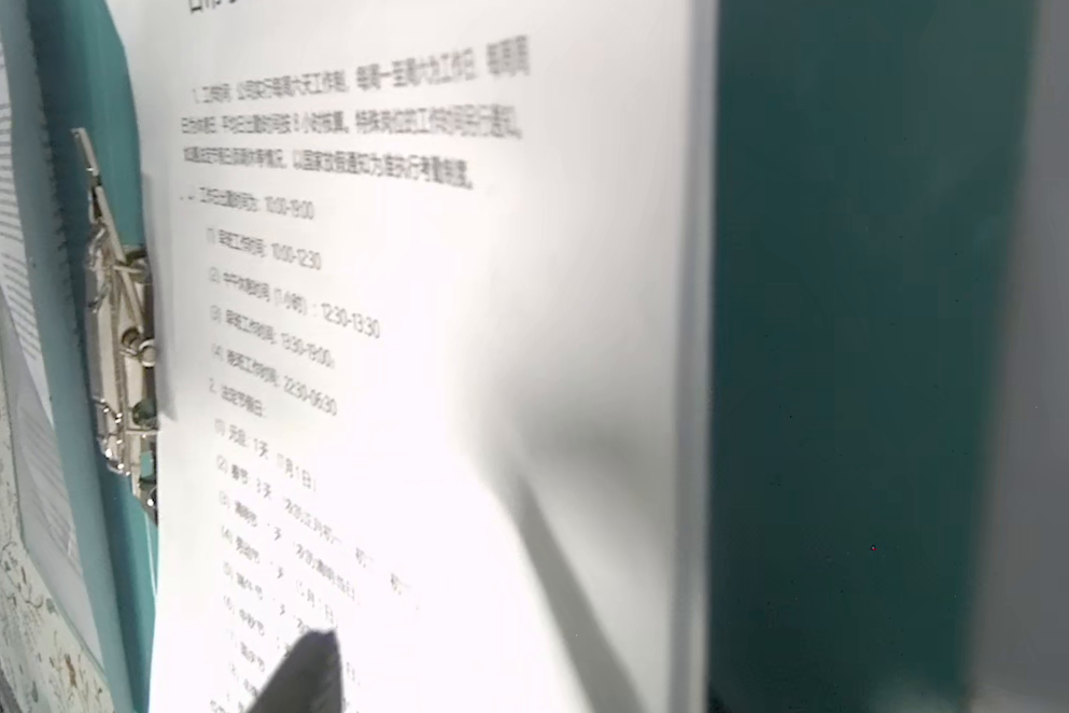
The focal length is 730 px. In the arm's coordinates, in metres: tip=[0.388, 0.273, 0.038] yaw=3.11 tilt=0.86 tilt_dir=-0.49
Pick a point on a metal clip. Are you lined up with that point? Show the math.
Metal clip: at (118, 267)
Going straight down, the gripper lands at: (569, 612)
Offset right in the image ≈ -0.168 m
Offset up in the image ≈ 0.033 m
Image right, in the arm's axes = (cos(yaw), sin(yaw)) = (cos(3.11), sin(3.11)) = (-1.000, 0.032)
Image up, in the arm's axes = (-sin(yaw), cos(yaw)) = (-0.032, -1.000)
Move = offset right · image right + offset up · image up = -0.168 · (-1.000, 0.032) + 0.033 · (-0.032, -1.000) = (0.167, -0.038) m
Goal = tip + move = (0.388, 0.273) + (0.167, -0.038) = (0.555, 0.235) m
Distance to move = √(0.167² + (-0.038)²) = 0.171 m
Lined up (within 0.02 m)? 0.171 ≥ 0.02, so no
